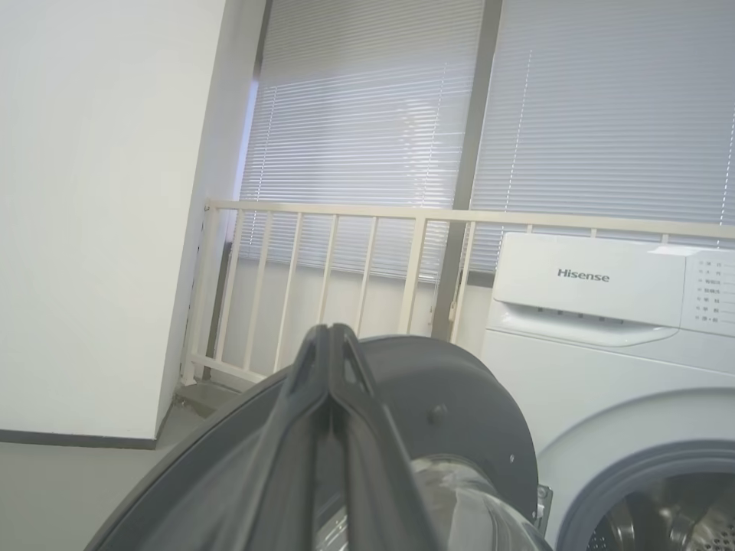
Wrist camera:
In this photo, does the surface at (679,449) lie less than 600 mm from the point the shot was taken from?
yes
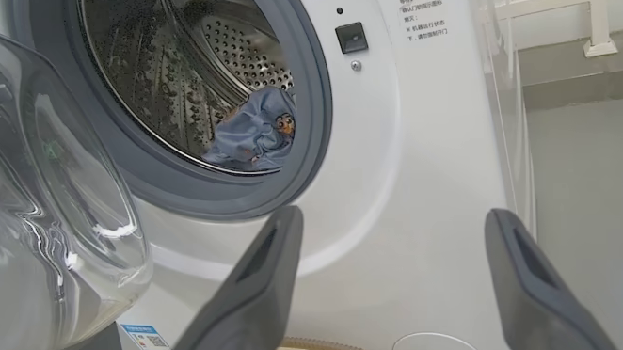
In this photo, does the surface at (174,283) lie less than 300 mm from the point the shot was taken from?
no
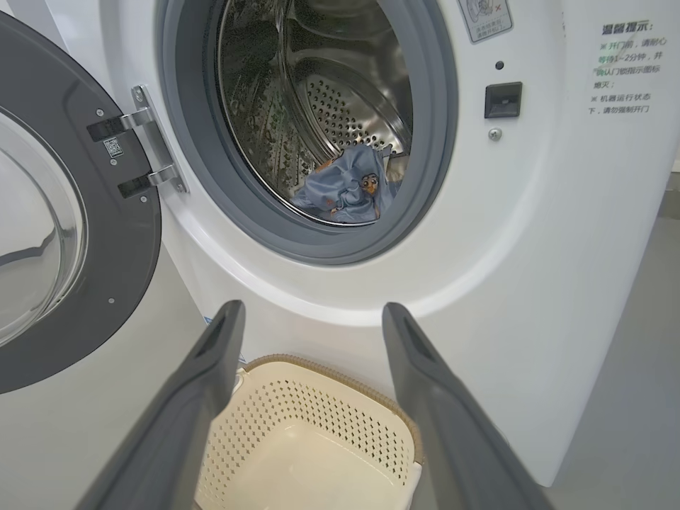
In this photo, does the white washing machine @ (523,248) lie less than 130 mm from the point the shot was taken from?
no
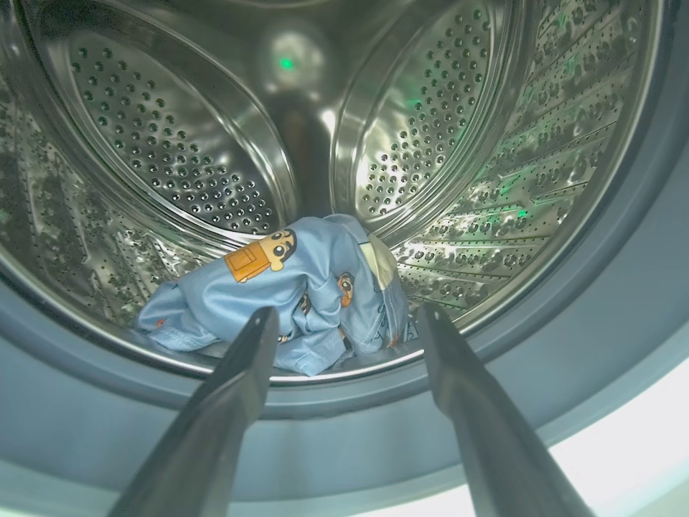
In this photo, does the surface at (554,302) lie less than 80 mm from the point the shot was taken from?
no
